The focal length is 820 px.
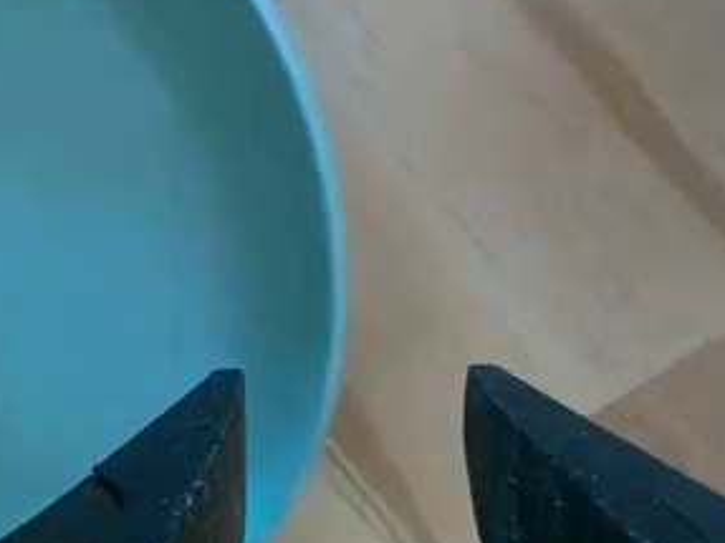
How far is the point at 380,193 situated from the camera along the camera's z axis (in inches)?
6.21

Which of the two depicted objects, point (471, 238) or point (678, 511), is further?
point (471, 238)

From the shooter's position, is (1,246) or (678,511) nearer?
(678,511)

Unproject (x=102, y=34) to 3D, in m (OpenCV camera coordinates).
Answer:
(-0.053, -0.048, 0.161)

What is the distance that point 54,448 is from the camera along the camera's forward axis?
19.0cm

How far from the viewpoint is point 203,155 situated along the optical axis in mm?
160

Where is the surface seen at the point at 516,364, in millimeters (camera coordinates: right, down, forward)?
(29, 18, 159)

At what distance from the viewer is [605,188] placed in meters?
0.147

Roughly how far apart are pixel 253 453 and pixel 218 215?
4.9 centimetres

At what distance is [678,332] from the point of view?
0.150m

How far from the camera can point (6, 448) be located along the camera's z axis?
0.194m

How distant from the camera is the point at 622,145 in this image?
0.145 m

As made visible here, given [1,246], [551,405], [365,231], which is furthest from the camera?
[1,246]

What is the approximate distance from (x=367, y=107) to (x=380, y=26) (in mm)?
15

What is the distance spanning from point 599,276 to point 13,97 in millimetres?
126

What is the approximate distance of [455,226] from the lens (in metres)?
0.156

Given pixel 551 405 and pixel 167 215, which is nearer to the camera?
pixel 551 405

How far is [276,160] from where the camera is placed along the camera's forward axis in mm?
151

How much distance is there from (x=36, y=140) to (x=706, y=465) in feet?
0.487

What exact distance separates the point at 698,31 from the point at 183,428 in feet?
0.349

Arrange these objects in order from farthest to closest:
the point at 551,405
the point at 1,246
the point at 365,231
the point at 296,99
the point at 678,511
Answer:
1. the point at 1,246
2. the point at 365,231
3. the point at 296,99
4. the point at 551,405
5. the point at 678,511

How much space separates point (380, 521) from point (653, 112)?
0.097 m

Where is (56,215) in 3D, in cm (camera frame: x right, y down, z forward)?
(-6.8, -1.2, 17.5)
